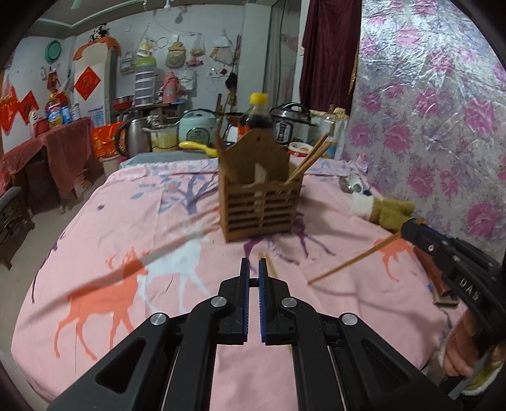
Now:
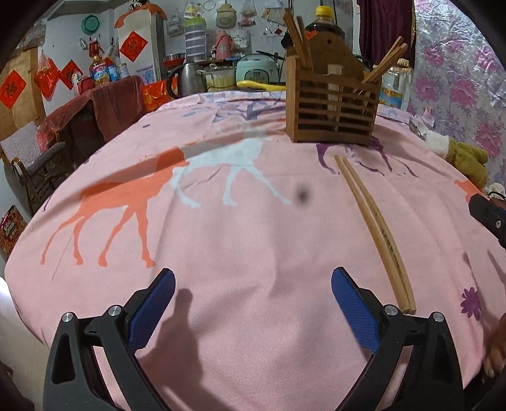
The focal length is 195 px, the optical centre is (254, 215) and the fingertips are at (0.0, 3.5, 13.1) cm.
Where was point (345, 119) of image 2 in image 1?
[268, 216]
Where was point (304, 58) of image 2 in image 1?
[231, 174]
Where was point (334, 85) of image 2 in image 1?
[258, 193]
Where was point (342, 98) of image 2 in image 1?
[265, 201]
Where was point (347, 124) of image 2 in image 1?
[270, 219]
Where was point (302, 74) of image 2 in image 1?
[230, 189]
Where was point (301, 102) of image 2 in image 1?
[230, 212]
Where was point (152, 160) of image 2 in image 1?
[119, 269]
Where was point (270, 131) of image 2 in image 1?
[206, 229]
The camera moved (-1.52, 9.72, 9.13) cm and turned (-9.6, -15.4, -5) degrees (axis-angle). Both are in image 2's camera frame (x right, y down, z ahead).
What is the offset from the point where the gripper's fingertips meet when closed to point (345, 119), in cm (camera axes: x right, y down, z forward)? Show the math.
Same point in image 1: (268, 216)
Lens distortion: too large to triangulate
Depth by eye ≈ 25.3 cm
Right of the camera ≈ 14.3 cm
Down from the camera ≈ -15.0 cm
Offset = (right, down, depth) - fingertips = (14.3, -15.0, 25.3) - (0.0, 3.5, 13.1) = (14.3, -18.5, 12.2) cm
Between the fingers? no
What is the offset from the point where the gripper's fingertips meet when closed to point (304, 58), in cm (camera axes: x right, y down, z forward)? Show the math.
Same point in image 1: (231, 174)
Lens distortion: too large to triangulate
Depth by eye ≈ 18.8 cm
Right of the camera ≈ 6.7 cm
Down from the camera ≈ -20.8 cm
Offset = (right, down, depth) - fingertips = (6.7, -20.8, 18.8) - (0.0, 3.5, 13.1) = (6.7, -24.3, 5.7) cm
Between the fingers? no
